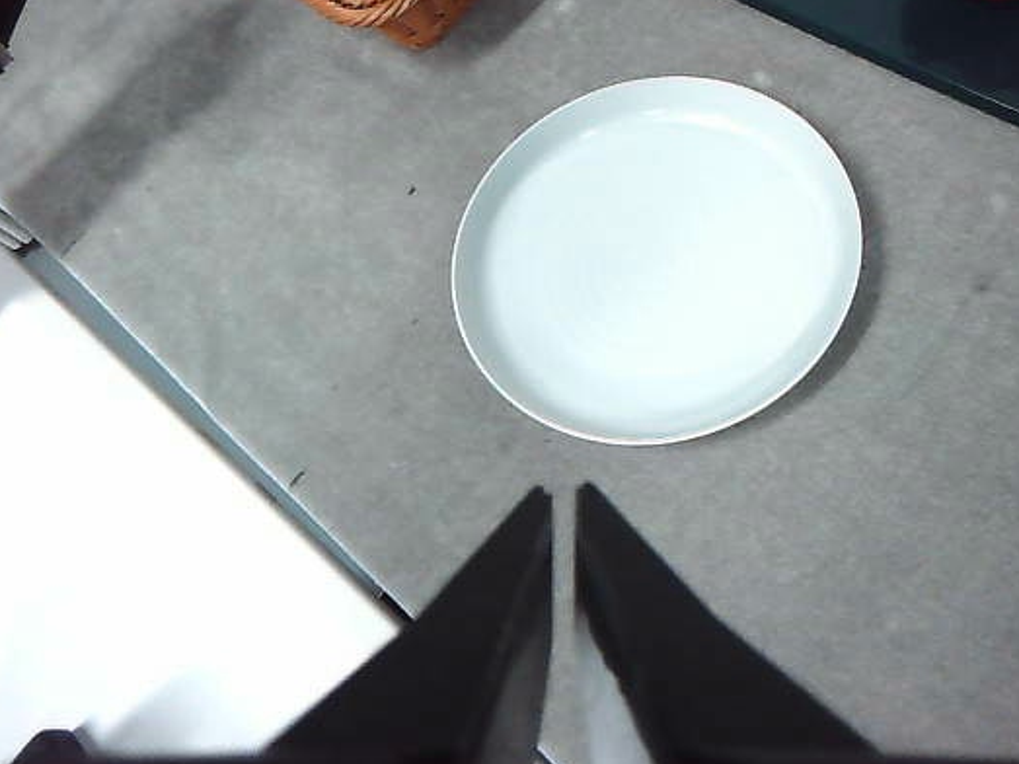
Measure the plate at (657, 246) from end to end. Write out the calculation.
Physical span ≈ 18.5 cm
Endpoints: (452, 261), (860, 261)
Span in the image = 860 - 452 = 408 px
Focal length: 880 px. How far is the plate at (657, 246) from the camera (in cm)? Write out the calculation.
Depth = focal length × physical span / span in the image = 880 × 18.5 / 408 = 39.9 cm
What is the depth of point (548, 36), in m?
0.486
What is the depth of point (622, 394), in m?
0.383
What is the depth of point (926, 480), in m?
0.342
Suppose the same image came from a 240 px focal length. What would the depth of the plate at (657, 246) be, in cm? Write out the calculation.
Depth = focal length × physical span / span in the image = 240 × 18.5 / 408 = 10.9 cm
